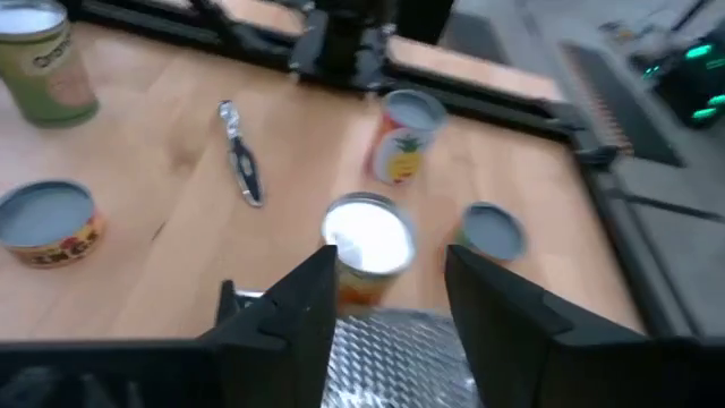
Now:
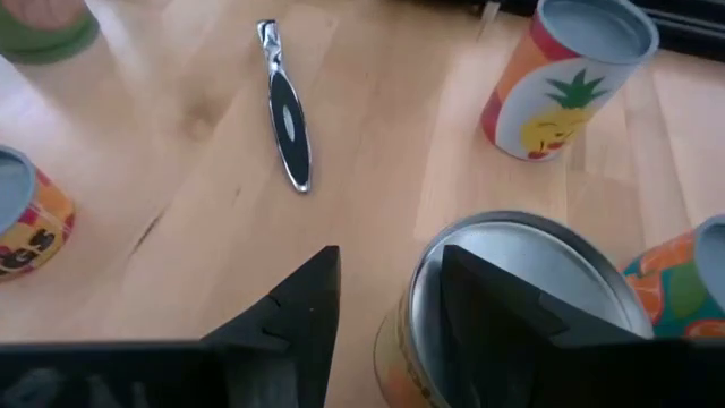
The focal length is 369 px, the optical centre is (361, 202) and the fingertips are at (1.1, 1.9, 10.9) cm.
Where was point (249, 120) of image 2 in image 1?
[216, 163]
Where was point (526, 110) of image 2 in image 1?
[387, 155]
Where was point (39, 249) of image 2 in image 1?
[89, 243]
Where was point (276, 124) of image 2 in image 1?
[238, 166]
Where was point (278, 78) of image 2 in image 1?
[237, 139]
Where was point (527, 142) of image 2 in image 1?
[391, 173]
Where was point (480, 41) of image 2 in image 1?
[365, 114]
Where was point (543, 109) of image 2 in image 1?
[395, 154]
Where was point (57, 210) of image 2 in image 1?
[99, 219]
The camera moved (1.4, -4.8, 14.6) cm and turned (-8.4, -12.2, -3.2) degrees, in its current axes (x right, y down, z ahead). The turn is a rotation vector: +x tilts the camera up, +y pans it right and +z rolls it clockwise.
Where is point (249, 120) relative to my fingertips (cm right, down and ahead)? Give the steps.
Same point in image 1: (216, 163)
Lens distortion: small
Without the rotation = (216, 163) rotated by (8.4, 12.2, 3.2) degrees = (302, 105)
Shift in x = 302 - 249 = 53 px
Pixels from centre = 302 - 361 = -59 px
Depth = (focal length × move right - pixels from centre × move ahead) / shift = (369 × 1.4 - (-59) × 14.6) / 53 = (516.6 - (-861.4)) / 53 = 1378 / 53 = 26.0 cm
Right of the camera = (x - centre x) × depth / focal length = (249 - 361) × 26.0 / 369 = -7.9 cm
Down from the camera = (y - centre y) × depth / focal length = (120 - 202) × 26.0 / 369 = -5.8 cm
Offset = (right, down, depth) - fingertips = (-7.9, -5.8, 26.0) - (1.1, 1.9, 10.9) = (-9.0, -7.7, 15.1) cm
Between the fingers? no
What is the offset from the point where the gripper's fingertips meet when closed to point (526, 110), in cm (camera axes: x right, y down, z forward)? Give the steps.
Same point in image 1: (387, 155)
Lens distortion: small
Without the rotation = (387, 155) rotated by (8.4, 12.2, 3.2) degrees = (475, 99)
Shift in x = 475 - 526 = -51 px
Pixels from centre = 475 - 361 = 114 px
Depth = (focal length × move right - pixels from centre × move ahead) / shift = (369 × 1.4 - 114 × 14.6) / (-51) = (516.6 - 1664.4) / (-51) = -1147.8 / (-51) = 22.5 cm
Right of the camera = (x - centre x) × depth / focal length = (526 - 361) × 22.5 / 369 = 10.1 cm
Down from the camera = (y - centre y) × depth / focal length = (110 - 202) × 22.5 / 369 = -5.6 cm
Offset = (right, down, depth) - fingertips = (10.1, -5.6, 22.5) - (1.1, 1.9, 10.9) = (9.0, -7.5, 11.6) cm
Between the fingers? no
